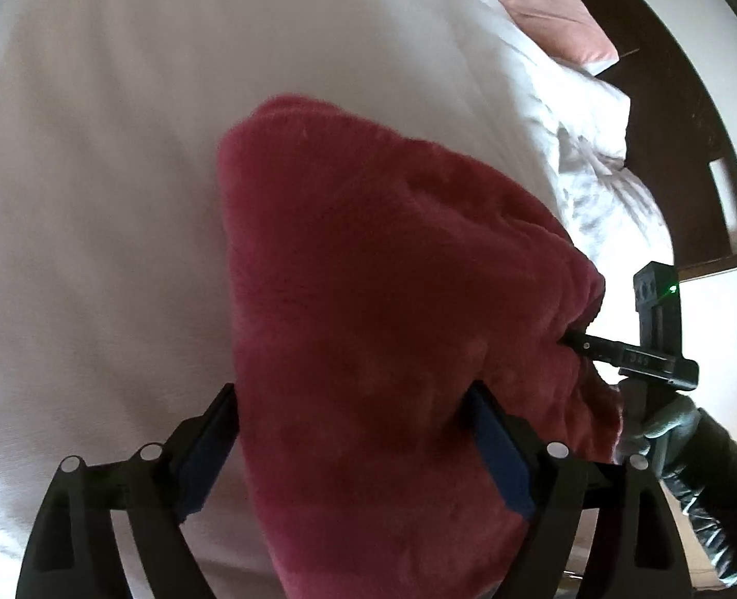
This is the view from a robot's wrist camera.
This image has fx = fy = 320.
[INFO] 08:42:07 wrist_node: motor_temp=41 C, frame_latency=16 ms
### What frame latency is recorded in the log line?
16 ms

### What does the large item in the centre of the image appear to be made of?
It appears to be made of a soft, plush fabric such as fleece.

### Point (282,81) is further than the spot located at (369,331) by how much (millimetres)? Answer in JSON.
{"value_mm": 49}

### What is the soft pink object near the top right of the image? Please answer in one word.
Pillow

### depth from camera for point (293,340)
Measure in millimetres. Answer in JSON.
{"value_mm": 106}

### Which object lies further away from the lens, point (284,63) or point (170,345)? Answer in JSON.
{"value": "point (284,63)"}

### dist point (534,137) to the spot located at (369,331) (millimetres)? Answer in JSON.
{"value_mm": 420}

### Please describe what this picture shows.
A dark-red plush cloth item lies on a pale sheet between the black jaws of a gripper, while a second gripper at the right holds its edge and a pink cushion is visible at the top.

